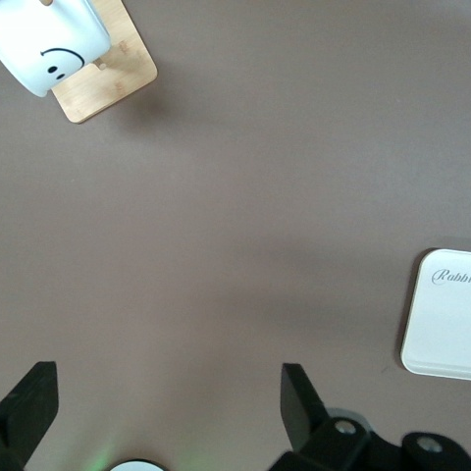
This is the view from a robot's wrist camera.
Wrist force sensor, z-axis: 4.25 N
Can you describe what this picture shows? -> Black gripper fingers reach over a plain grey-brown surface, with a white cup bearing a smiley face by a wooden board at the top left and a white rounded object with partly visible lettering at the right edge.
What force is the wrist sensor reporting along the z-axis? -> 4.25 N
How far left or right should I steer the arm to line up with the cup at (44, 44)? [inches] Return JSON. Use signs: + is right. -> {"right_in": -4.4}
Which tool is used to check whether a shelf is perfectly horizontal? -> A spirit level
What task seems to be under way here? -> Possibly tabletop pick-and-place; it isn't clear
